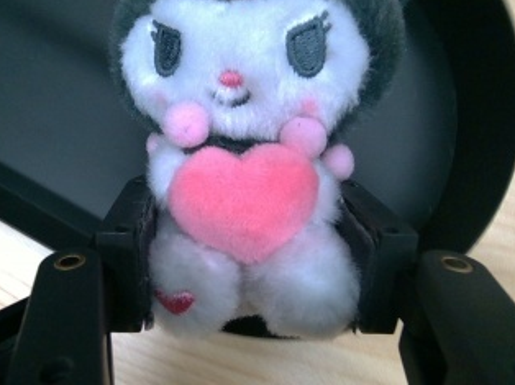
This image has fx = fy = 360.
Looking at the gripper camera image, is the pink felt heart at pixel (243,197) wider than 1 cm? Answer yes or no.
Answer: Yes.
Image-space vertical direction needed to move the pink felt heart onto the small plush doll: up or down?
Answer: Up.
